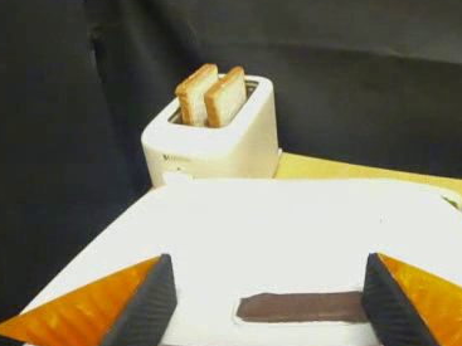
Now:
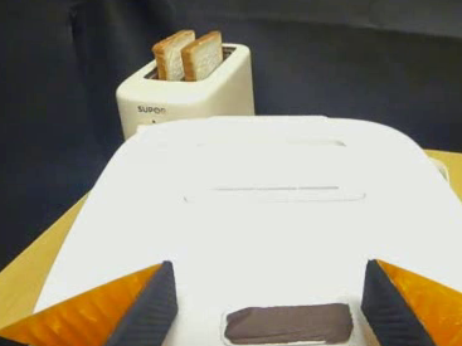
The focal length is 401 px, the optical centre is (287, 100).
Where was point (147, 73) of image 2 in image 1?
[171, 115]
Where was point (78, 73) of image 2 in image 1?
[103, 97]
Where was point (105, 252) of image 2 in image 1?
hidden
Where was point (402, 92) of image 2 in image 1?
[425, 122]
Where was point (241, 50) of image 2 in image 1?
[264, 85]
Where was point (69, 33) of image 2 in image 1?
[92, 55]
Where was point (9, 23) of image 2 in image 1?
[30, 49]
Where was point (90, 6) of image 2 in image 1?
[111, 28]
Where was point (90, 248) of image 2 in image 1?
hidden
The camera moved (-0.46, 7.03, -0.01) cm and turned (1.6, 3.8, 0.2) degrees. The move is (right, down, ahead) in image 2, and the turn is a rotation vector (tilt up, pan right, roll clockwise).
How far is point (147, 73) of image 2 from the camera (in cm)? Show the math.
In image 1: (171, 115)
Lens distortion: too large to triangulate
Depth ≈ 45.8 cm
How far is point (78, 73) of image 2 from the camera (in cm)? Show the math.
In image 1: (103, 97)
Lens distortion: too large to triangulate
Depth ≈ 73.7 cm
